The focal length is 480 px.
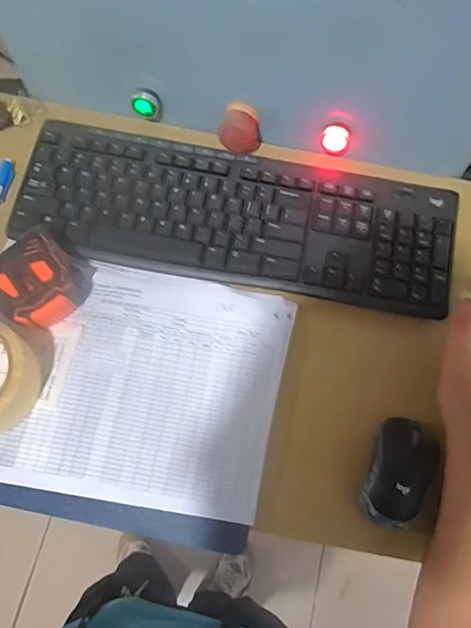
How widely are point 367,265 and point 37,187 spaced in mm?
336

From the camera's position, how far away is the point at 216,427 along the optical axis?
0.422m

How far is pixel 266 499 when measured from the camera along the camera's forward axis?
0.403m

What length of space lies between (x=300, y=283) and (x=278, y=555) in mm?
1234

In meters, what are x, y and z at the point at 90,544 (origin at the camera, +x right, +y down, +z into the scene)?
(-0.440, 0.703, 1.391)

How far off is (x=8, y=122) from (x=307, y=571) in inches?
53.67

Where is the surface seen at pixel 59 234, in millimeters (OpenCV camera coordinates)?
(-171, -74, 482)

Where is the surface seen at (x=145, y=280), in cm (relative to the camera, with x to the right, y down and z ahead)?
(-8.7, -3.0, 47.5)

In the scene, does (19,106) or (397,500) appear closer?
(397,500)

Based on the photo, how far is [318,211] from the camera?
19.17 inches

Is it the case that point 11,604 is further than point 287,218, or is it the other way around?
point 11,604

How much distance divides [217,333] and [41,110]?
0.312 metres

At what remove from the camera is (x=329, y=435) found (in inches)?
16.53

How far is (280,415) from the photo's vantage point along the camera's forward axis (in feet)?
1.415

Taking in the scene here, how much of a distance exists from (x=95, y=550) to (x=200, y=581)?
1.092 feet

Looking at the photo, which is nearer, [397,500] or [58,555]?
[397,500]

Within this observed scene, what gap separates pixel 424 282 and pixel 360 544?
25.0cm

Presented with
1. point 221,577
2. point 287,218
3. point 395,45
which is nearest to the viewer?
point 395,45

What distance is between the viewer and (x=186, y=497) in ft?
1.304

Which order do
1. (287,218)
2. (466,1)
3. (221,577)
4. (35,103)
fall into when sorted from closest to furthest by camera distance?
1. (466,1)
2. (287,218)
3. (35,103)
4. (221,577)

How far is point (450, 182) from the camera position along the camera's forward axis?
1.785 feet

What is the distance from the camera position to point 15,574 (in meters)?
1.361

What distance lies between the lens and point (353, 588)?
1.289 meters
